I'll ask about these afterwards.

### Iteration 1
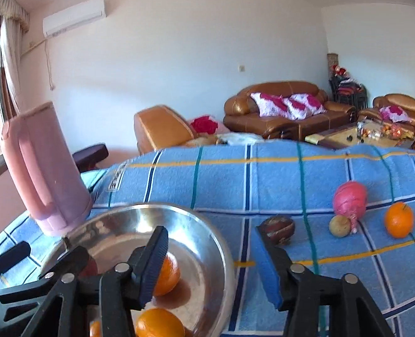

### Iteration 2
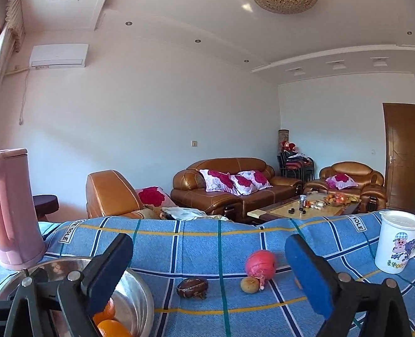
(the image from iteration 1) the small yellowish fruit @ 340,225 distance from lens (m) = 0.17
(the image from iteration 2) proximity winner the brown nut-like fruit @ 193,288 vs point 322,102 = brown nut-like fruit @ 193,288
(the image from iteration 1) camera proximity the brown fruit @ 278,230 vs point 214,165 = brown fruit @ 278,230
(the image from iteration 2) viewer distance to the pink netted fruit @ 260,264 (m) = 0.24
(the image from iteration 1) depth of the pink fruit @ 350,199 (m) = 0.18
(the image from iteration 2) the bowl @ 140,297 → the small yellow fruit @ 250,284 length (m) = 0.15
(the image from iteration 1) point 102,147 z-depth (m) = 1.67
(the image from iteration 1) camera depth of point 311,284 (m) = 0.06
